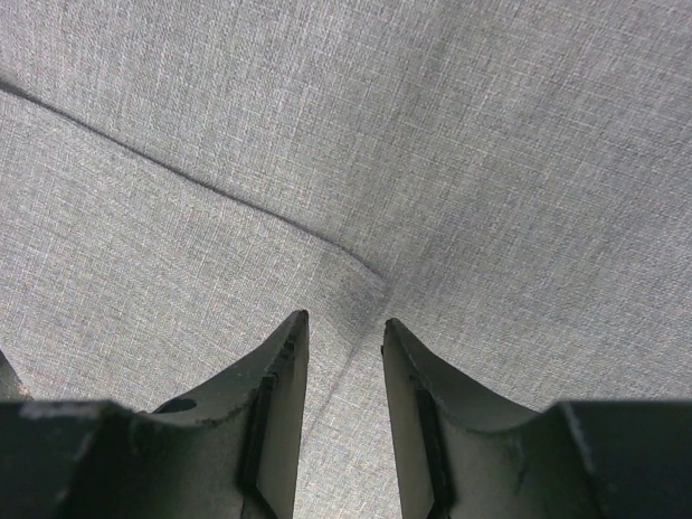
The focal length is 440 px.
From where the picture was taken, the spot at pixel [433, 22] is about 131 mm away.
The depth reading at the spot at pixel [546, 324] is 152 mm.
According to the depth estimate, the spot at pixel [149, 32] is 150 mm from the camera.
